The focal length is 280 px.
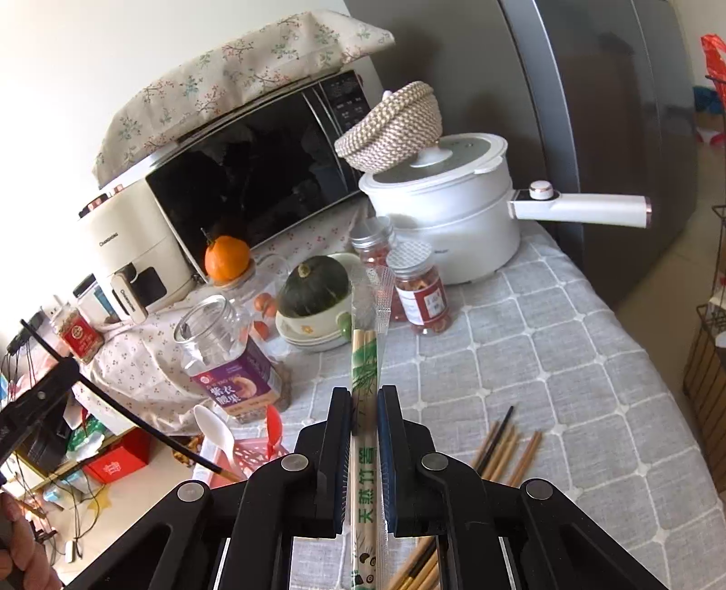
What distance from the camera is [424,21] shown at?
50.5cm

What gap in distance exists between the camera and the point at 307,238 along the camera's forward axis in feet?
2.328

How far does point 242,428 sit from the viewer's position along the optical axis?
432 millimetres

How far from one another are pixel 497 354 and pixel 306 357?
28.1 centimetres

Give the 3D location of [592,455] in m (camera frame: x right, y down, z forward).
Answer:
(0.213, 0.141, 0.233)

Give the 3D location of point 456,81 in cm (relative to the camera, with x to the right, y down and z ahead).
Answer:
(19.0, -46.0, 55.6)

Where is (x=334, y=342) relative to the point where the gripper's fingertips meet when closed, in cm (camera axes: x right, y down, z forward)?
(-4.4, 1.8, 34.9)

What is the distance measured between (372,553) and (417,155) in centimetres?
48.7

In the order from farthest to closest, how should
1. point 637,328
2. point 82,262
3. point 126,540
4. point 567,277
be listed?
point 82,262 > point 637,328 > point 567,277 > point 126,540

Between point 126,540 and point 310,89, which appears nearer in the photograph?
point 126,540

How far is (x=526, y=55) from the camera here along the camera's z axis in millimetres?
371

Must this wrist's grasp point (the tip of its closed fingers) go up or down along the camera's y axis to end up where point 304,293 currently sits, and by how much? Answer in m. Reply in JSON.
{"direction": "up", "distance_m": 0.053}

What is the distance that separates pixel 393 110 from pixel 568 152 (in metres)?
0.300

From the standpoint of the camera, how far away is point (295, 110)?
21.26 inches

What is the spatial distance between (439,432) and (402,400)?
0.216ft

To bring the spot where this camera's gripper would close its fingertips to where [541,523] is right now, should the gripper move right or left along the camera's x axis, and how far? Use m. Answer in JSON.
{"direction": "right", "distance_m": 0.038}

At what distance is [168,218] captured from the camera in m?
0.539

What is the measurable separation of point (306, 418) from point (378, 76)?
29.83 inches

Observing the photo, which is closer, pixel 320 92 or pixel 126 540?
pixel 126 540

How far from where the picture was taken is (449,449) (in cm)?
31.2

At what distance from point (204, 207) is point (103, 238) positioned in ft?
0.850

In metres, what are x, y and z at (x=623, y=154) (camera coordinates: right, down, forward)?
(0.527, -0.305, 0.473)

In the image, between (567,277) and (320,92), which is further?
(320,92)

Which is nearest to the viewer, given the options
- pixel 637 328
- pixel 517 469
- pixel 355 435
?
pixel 355 435

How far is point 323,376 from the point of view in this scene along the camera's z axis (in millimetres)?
463

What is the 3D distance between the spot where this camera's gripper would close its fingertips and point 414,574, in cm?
21.5

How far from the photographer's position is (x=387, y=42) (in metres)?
0.473
